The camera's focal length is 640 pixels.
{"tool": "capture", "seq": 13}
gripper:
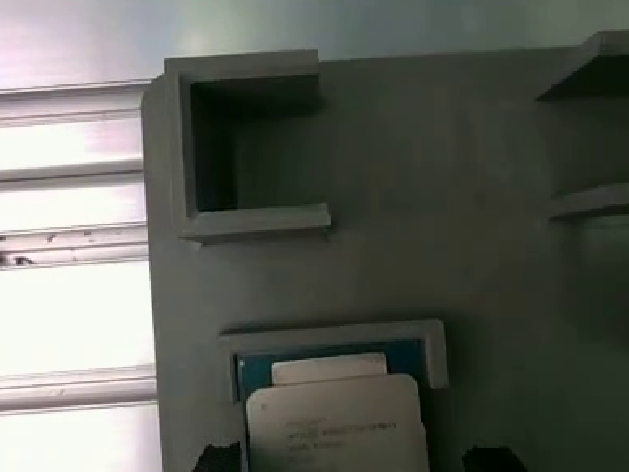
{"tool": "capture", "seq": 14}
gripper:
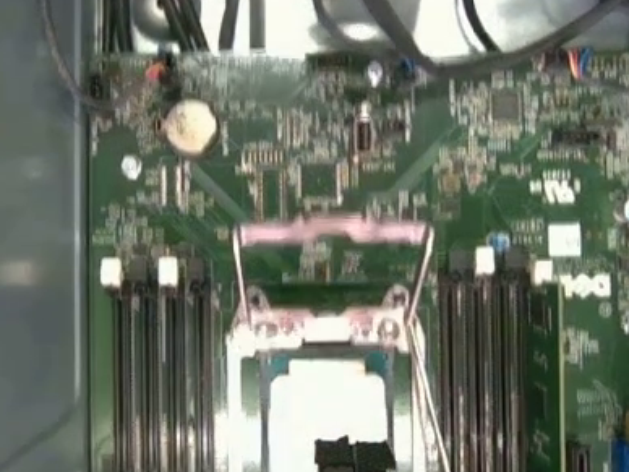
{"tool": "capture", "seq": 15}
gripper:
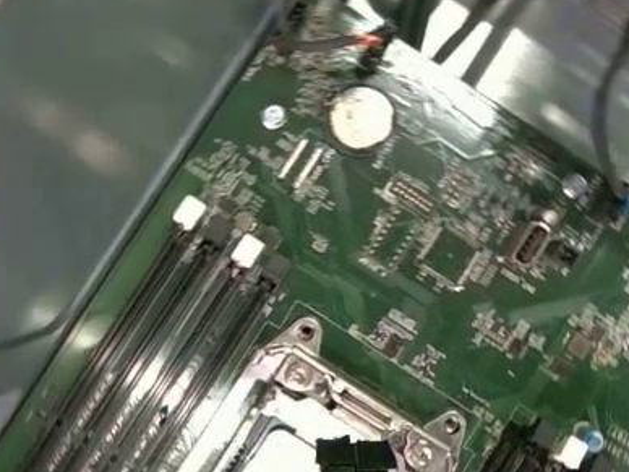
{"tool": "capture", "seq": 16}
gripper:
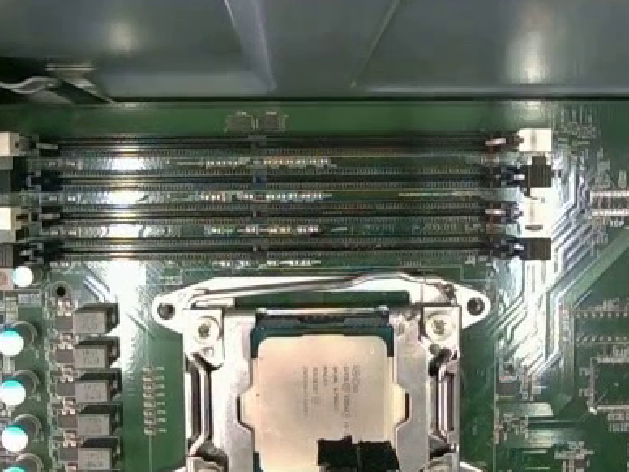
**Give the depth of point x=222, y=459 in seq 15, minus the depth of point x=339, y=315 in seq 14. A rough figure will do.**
-4 cm

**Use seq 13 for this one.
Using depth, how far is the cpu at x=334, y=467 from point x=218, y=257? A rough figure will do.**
6 cm

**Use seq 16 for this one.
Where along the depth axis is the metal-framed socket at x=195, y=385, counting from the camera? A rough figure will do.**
20 cm

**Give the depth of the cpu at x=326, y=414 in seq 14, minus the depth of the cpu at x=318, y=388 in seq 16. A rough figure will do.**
5 cm

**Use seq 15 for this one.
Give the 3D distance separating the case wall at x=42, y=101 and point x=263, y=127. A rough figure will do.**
11 cm

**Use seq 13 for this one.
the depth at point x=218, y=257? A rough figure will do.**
17 cm

